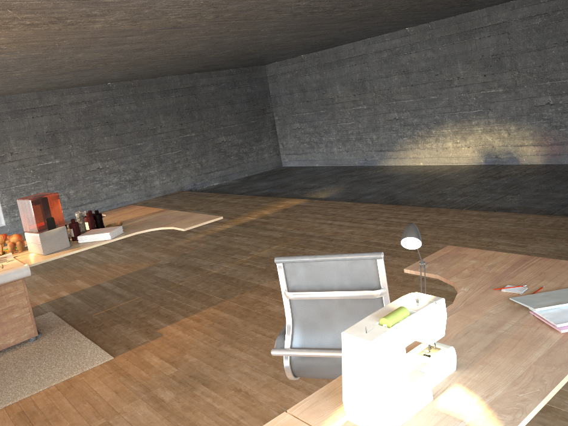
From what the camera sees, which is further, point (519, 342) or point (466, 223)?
point (466, 223)

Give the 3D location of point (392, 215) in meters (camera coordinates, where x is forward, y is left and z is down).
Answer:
(6.54, -1.33, 0.03)

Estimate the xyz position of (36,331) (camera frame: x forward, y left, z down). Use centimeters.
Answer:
(450, 204, 97)

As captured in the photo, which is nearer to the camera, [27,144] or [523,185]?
[523,185]

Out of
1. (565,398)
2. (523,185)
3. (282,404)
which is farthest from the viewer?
(523,185)

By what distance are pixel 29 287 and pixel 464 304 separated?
5.48m

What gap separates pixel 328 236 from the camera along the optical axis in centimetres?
611

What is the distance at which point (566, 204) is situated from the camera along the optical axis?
6.03 m

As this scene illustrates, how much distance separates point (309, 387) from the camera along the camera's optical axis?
10.2ft

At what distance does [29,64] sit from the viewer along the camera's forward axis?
20.0ft

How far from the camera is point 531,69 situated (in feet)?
26.5

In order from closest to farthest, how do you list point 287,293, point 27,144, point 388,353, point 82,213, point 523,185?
point 388,353 < point 287,293 < point 82,213 < point 523,185 < point 27,144

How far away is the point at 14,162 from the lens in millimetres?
9691

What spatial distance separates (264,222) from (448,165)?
4.20 m

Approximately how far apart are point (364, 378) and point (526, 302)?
87 centimetres

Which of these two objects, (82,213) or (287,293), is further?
(82,213)

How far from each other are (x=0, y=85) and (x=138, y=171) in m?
3.72

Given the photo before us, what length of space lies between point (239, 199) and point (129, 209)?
3811 mm

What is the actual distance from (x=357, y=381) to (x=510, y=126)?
8.20 m

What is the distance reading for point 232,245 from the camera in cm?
647

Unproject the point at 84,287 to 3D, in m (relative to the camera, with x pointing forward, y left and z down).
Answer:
(5.81, 2.14, 0.79)

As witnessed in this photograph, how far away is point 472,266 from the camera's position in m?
2.45

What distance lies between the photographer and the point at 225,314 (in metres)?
4.38
